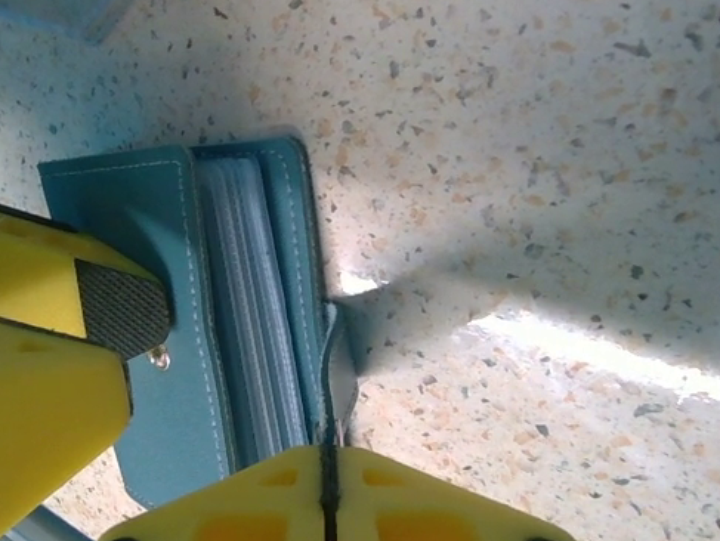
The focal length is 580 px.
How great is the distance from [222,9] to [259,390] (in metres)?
0.09

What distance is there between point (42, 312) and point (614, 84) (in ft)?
0.42

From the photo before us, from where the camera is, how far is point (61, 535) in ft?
0.91

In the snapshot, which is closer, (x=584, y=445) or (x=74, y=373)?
(x=74, y=373)

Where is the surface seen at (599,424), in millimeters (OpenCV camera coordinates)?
(48, 31, 119)

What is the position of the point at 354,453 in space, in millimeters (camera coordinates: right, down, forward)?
(-1, 27, 86)

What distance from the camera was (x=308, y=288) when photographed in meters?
0.14

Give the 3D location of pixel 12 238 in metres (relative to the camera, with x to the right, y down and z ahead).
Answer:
(-0.079, -0.007, 0.125)

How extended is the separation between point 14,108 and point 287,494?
0.17 metres

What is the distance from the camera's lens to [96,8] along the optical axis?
14.1cm

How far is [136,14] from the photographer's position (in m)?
0.14

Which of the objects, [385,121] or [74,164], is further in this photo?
[74,164]

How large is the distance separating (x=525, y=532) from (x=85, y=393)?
6.6 cm

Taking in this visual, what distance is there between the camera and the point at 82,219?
147mm

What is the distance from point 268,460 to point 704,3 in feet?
0.30

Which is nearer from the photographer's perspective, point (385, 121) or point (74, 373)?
point (74, 373)

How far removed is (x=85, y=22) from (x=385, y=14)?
0.08 meters

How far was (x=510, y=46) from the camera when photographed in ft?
0.34

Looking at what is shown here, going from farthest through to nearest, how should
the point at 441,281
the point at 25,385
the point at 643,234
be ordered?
the point at 441,281, the point at 643,234, the point at 25,385

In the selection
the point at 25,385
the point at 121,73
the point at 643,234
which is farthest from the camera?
the point at 121,73

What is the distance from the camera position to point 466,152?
4.44 inches

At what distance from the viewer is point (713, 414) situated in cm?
10.8

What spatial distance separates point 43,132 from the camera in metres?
0.17
